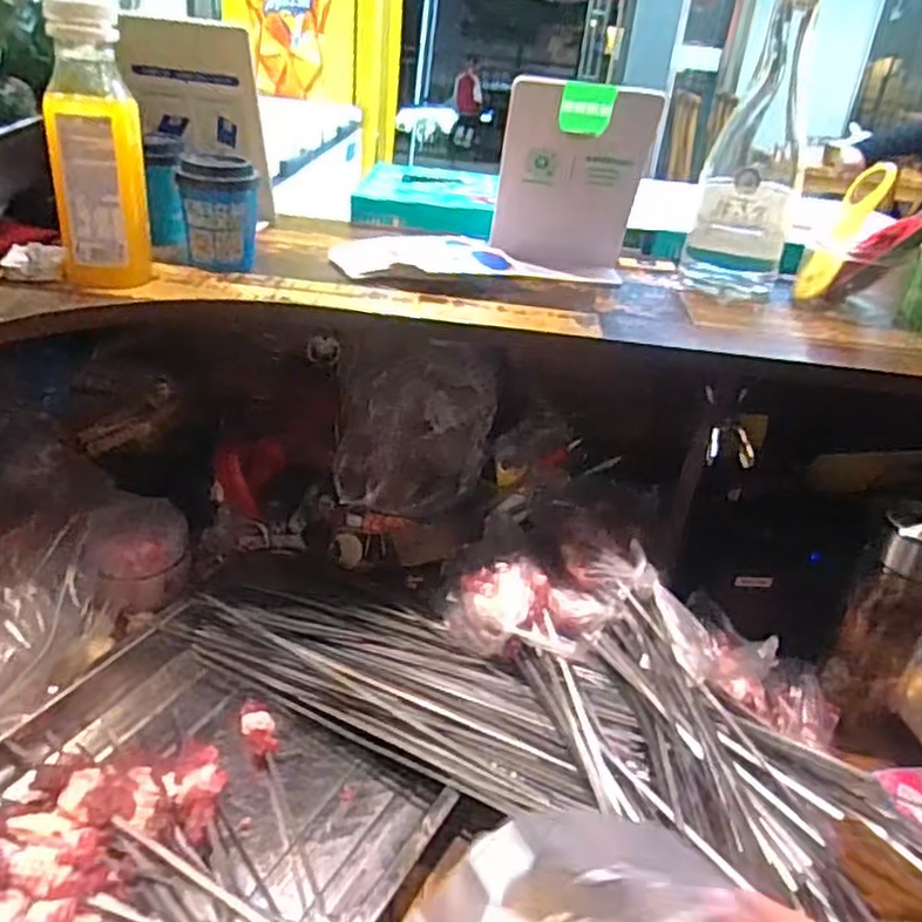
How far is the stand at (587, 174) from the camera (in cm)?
63.4
